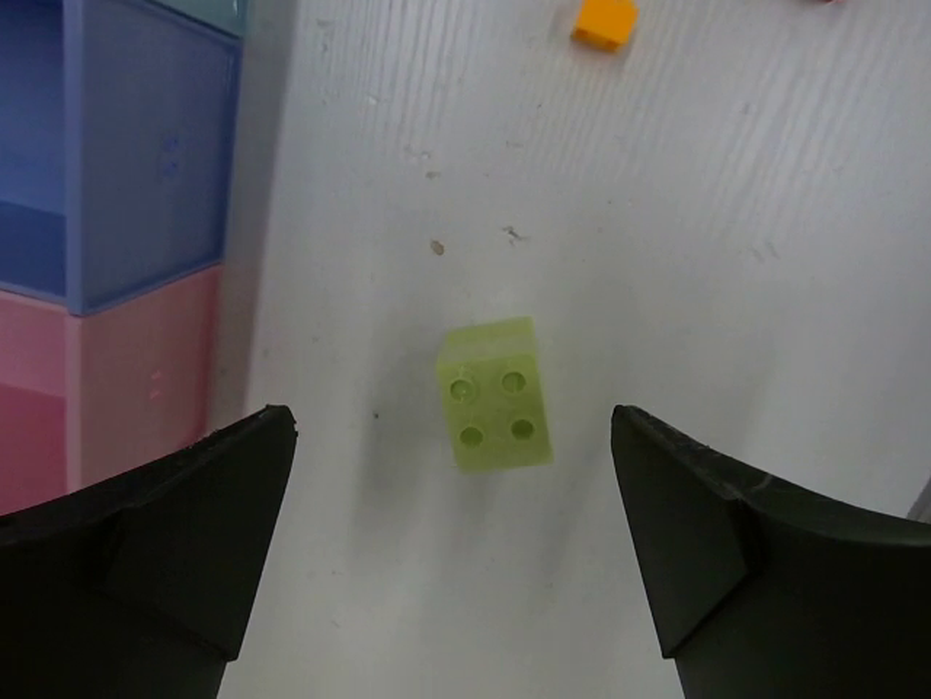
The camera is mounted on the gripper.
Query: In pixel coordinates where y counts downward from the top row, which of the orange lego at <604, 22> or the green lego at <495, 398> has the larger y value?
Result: the green lego
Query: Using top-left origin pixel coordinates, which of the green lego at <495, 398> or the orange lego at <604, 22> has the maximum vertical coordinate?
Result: the green lego
